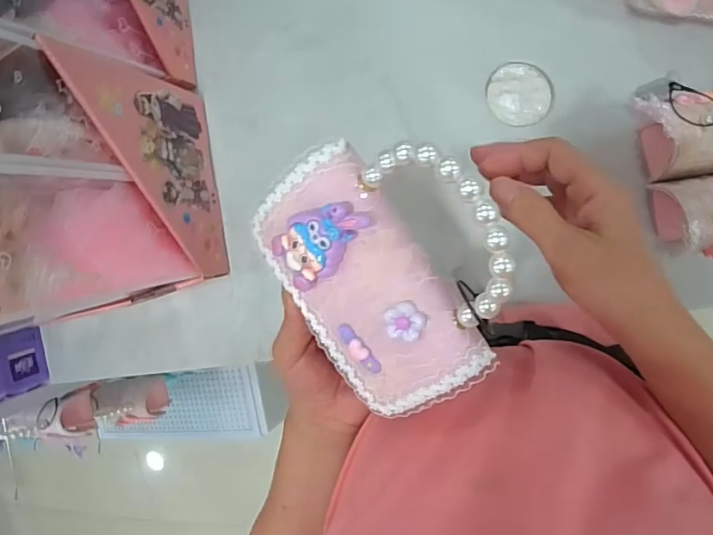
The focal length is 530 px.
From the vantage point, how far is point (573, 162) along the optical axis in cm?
27.4

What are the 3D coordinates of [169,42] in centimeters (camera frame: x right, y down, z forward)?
(-19.5, -23.5, 48.6)

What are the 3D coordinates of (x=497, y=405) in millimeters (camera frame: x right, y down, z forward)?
(83, 82, 299)

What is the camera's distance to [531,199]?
0.278 metres

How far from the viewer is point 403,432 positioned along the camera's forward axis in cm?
32.9

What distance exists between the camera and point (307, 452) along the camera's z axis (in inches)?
14.66

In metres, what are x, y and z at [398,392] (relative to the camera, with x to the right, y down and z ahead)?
(0.023, 0.069, 0.287)

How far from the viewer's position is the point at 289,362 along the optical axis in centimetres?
35.1

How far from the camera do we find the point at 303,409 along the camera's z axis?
1.211 feet

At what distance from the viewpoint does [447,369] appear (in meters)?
0.266

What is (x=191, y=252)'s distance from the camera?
18.32 inches

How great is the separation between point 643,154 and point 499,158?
220 millimetres

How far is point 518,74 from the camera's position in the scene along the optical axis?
1.497ft
